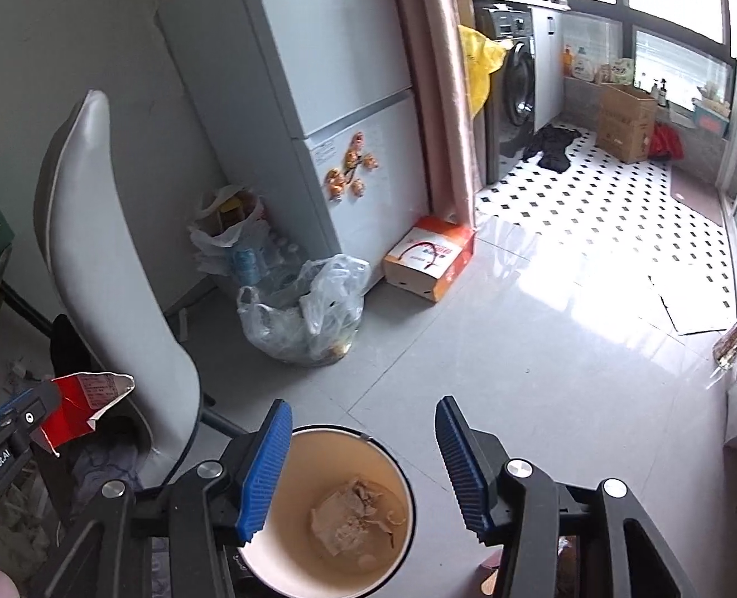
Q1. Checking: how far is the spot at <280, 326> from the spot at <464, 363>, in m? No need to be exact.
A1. Best guess: 0.52 m.

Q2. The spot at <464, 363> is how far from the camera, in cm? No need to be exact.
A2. About 92 cm from the camera.

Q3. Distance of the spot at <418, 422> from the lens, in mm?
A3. The spot at <418, 422> sits about 828 mm away.

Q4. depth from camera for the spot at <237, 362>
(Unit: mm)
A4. 1063 mm, roughly.

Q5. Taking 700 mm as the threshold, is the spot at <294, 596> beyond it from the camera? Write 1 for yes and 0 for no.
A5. 0

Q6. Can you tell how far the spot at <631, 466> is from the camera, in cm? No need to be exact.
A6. 61 cm or so.

